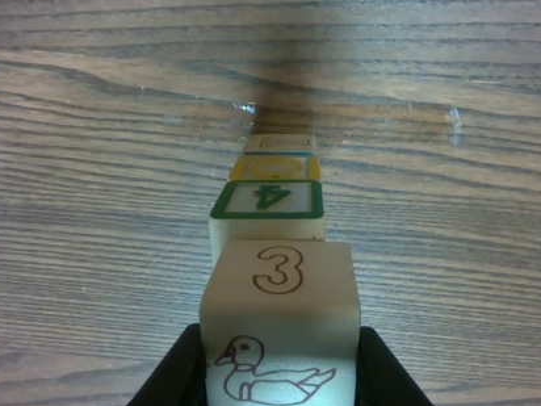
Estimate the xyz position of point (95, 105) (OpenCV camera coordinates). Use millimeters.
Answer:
(-77, -43, 192)

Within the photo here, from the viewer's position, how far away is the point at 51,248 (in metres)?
0.222

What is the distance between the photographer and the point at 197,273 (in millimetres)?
220

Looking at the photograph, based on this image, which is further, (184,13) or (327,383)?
(184,13)

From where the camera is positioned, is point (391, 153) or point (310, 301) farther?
point (391, 153)

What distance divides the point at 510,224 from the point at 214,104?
14.8cm

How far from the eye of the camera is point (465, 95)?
17.6 cm

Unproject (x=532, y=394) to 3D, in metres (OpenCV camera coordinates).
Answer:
(0.147, 0.108, 0.231)

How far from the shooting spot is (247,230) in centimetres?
10.3

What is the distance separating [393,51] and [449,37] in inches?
0.92

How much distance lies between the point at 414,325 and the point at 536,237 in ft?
0.245

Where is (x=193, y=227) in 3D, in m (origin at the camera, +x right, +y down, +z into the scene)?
(-0.037, 0.012, 0.210)

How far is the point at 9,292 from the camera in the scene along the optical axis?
23.5cm

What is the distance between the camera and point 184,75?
0.603 feet

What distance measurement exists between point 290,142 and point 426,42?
2.74 inches

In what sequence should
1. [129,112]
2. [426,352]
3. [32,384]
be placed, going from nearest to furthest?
[129,112]
[426,352]
[32,384]

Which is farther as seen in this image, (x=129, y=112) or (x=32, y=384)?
(x=32, y=384)

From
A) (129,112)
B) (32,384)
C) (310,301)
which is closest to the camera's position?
(310,301)

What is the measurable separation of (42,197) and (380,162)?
0.530 feet

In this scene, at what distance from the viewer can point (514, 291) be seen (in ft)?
0.683

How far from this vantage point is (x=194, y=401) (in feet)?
0.215

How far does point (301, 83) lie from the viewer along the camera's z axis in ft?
0.592

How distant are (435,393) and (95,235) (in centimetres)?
20.2
